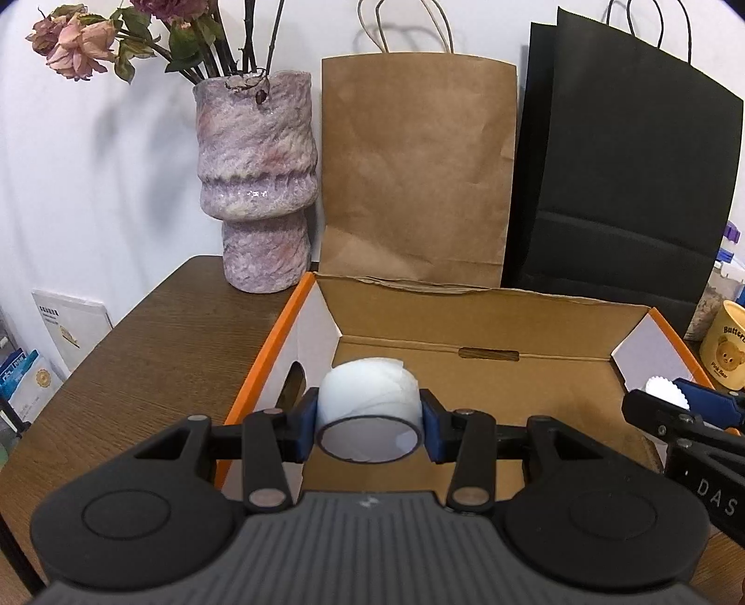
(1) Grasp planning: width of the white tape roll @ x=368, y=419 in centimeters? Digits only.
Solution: 3.8
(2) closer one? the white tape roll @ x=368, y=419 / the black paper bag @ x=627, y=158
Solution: white tape roll
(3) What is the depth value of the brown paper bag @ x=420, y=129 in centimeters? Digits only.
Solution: 30.8
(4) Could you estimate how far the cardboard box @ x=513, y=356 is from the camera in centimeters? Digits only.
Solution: 30.3
